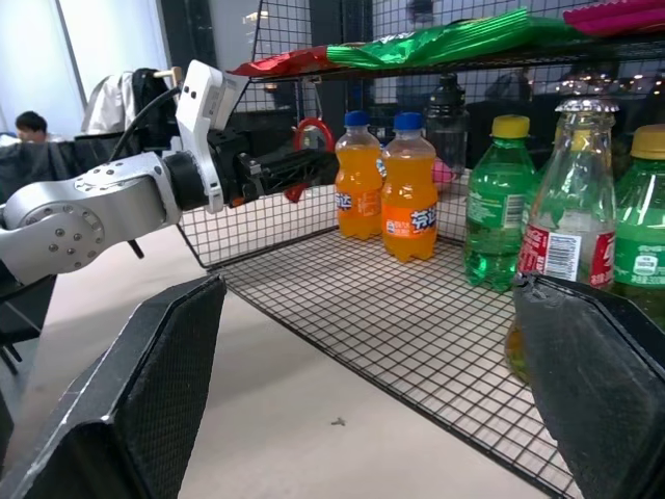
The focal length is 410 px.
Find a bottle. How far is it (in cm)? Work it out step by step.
Position in the image: (409, 197)
Opposite edges: (409, 112), (409, 258)
Size in the image = 258 - 112 = 146 px
Physical size: about 15.6 cm
Distance from the camera = focal length * physical size / size in the image = 410 * 15.6 / 146 = 43.8 cm
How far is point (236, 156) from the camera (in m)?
0.33
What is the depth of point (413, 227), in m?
0.45
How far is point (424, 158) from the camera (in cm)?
43.6
